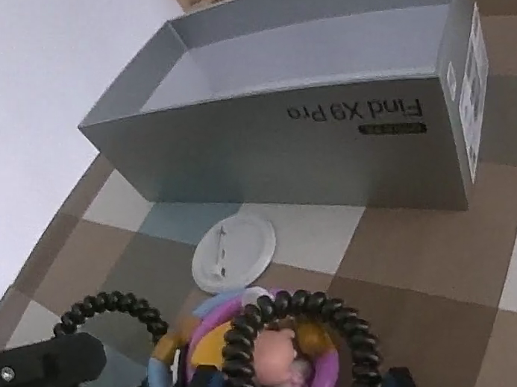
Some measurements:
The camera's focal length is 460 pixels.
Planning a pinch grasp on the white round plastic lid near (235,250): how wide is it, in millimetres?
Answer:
~43 millimetres
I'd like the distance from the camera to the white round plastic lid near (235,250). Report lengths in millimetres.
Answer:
~202 millimetres
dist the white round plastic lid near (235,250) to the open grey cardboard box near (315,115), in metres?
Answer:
~0.077 metres
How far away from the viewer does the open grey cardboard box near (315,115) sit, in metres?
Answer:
~0.150 metres
